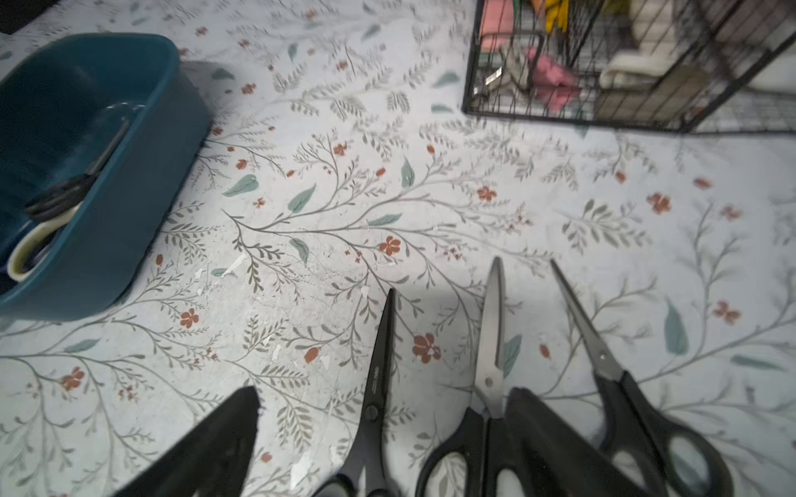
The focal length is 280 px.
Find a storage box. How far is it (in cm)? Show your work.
Position in the image: (142, 142)
Endpoints: (105, 33), (105, 309)
Size in pixels = 309 − 33 = 276 px
Actual size ≈ 23.4 cm
Distance = focal length × actual size ÷ size in pixels = 280 × 23.4 ÷ 276 = 23.7 cm
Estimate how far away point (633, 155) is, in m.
0.234
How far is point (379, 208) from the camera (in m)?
0.239
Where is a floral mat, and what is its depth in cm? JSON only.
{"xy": [344, 194], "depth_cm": 24.8}
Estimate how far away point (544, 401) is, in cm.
17.3
